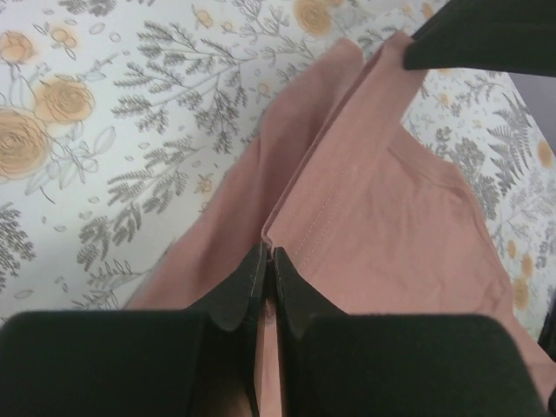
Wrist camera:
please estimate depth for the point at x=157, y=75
Approximately 236 mm
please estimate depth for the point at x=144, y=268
Approximately 218 mm
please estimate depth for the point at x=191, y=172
Approximately 240 mm
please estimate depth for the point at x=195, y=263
Approximately 231 mm
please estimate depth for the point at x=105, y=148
Approximately 215 mm
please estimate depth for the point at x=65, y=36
Approximately 211 mm
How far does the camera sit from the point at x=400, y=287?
Approximately 321 mm
